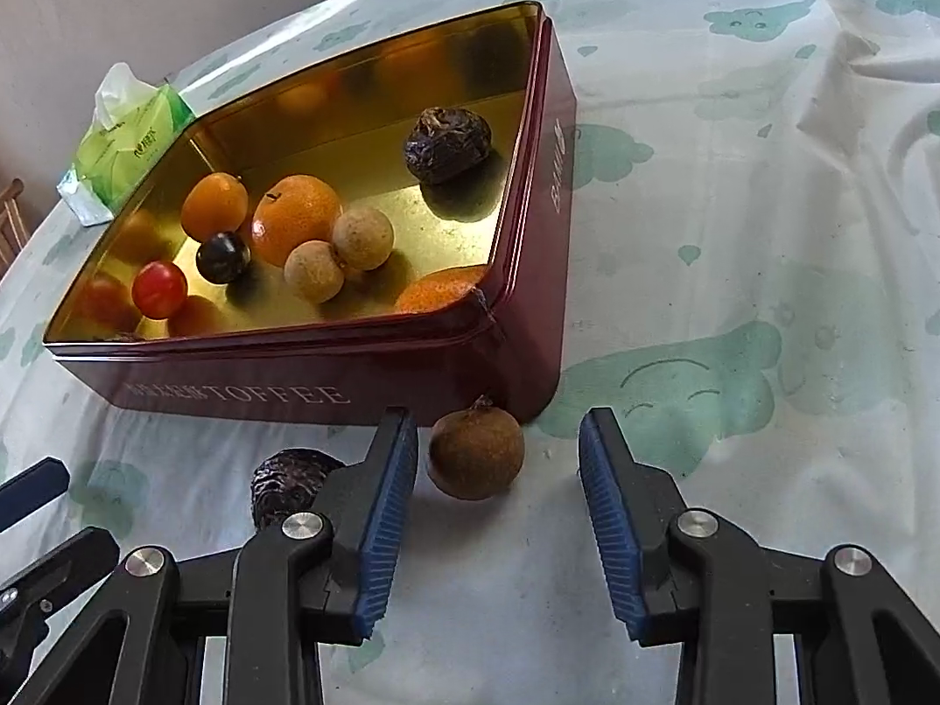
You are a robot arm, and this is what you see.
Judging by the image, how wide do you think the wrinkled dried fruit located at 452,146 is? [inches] 1.5in
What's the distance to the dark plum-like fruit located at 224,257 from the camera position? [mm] The camera is 229mm from the dark plum-like fruit located at 224,257.
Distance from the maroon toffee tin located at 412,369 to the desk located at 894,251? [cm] Straight line: 14.3cm.
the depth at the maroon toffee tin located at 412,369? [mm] 128mm, roughly.
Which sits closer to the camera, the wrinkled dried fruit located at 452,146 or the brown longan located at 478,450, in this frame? The brown longan, by the look of it.
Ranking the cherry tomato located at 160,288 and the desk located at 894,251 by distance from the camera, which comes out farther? The cherry tomato is farther.
